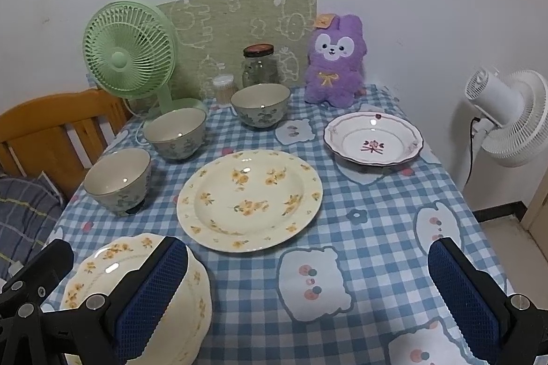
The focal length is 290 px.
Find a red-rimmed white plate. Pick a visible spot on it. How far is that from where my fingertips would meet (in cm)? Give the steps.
Where the fingertips would meet: at (310, 236), depth ≈ 12.9 cm
Red-rimmed white plate: at (366, 137), depth ≈ 54.1 cm
Ahead = object depth - fingertip depth = 54.1 - 12.9 = 41.2 cm
Right of the fingertips ≈ 10.9 cm
Down from the fingertips ≈ -7.5 cm
Distance = √(ahead² + right² + down²) = √(41.2² + 10.9² + (-7.5)²) = 43.3 cm
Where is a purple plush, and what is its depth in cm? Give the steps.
Location: (337, 48)
Edges: (309, 57), (361, 63)
Span in the image = √((361 - 309)² + (63 - 57)²) = 52 px
True span ≈ 12.1 cm
Distance from the camera = focal length × true span / span in the image = 290 × 12.1 / 52 = 67.5 cm
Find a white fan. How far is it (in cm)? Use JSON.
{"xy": [519, 105], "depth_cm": 60.6}
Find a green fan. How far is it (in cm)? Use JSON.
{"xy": [129, 38], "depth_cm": 42.2}
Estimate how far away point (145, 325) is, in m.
0.070
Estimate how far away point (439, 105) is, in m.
0.825
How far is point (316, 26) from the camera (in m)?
0.635
